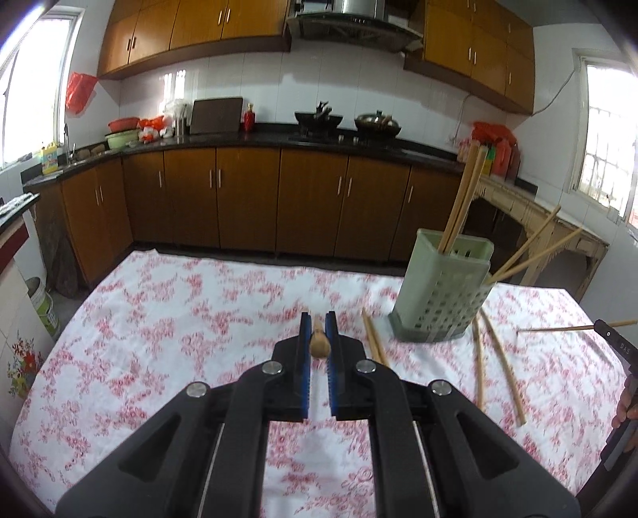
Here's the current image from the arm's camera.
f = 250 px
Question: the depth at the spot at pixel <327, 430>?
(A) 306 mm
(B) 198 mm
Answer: (B)

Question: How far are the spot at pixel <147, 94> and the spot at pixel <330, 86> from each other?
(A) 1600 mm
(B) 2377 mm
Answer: (A)

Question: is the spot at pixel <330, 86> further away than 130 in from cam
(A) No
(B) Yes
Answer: (A)

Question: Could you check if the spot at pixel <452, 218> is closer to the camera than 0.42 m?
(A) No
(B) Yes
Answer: (B)

